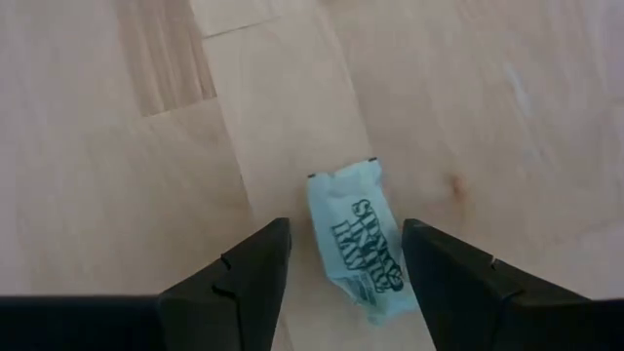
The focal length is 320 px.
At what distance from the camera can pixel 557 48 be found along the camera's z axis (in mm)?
115

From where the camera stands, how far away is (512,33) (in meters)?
0.113

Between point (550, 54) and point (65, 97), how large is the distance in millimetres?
168

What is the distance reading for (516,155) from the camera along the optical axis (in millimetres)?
113

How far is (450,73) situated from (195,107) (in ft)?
0.291

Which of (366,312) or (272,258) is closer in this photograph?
(272,258)

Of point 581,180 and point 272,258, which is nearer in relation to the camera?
point 272,258

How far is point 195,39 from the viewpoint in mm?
103

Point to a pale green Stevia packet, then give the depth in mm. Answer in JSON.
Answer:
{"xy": [360, 245], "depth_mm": 100}

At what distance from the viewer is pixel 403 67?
0.109 meters

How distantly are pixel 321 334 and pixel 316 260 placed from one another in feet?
0.082

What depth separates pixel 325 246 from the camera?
0.100 metres

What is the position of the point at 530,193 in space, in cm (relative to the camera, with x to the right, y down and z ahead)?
(7.8, 0.6, 11.3)

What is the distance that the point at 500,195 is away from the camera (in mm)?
112

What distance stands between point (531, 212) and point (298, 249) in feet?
0.279

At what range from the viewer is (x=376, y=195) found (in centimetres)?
10.2

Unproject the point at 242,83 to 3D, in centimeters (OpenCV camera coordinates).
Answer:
(-2.4, -3.1, 10.4)
